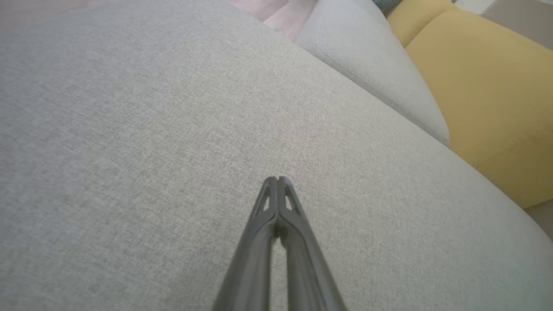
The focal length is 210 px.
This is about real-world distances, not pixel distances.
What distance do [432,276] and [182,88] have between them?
0.286 metres

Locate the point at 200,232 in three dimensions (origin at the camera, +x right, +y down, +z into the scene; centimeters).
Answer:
(-4.8, 4.2, 13.2)

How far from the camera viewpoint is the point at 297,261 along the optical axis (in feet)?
0.210

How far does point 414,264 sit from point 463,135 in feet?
2.332

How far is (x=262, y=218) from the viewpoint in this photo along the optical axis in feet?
0.254

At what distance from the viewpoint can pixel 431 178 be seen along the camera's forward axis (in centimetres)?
28.5

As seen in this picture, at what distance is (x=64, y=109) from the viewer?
134mm

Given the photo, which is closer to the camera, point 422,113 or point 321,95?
point 321,95

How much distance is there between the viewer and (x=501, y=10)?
118.4 cm

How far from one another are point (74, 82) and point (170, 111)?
7.0 cm

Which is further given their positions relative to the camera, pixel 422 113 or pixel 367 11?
pixel 367 11

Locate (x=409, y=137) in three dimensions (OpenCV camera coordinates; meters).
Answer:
(0.214, -0.044, 0.336)

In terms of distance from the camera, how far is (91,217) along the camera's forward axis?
11.3 cm

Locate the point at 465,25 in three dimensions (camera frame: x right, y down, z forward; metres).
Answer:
(0.887, -0.652, 0.931)

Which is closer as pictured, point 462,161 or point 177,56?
point 177,56

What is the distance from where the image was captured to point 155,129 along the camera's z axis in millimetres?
152

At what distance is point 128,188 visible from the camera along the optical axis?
0.415ft

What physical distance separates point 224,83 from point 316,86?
0.455 ft

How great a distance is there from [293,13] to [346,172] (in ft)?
6.787

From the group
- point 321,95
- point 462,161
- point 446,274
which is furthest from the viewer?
point 462,161

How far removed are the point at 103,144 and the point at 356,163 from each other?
0.220 m

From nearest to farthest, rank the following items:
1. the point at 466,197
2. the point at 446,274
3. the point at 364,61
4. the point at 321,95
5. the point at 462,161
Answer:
the point at 446,274
the point at 321,95
the point at 466,197
the point at 462,161
the point at 364,61

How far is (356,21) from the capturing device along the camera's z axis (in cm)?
84.0
